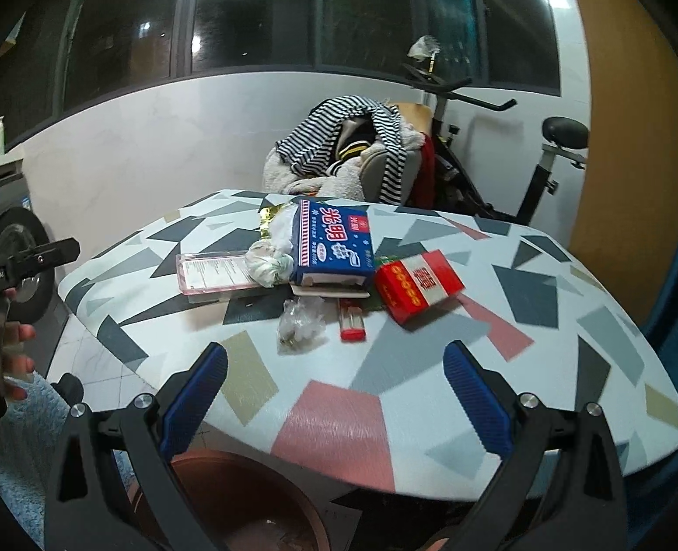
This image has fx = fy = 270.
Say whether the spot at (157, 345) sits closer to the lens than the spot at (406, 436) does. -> No.
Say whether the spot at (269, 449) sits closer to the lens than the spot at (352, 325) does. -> Yes.
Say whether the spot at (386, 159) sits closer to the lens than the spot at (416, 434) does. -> No.
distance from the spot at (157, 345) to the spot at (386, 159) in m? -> 0.775 metres or so.
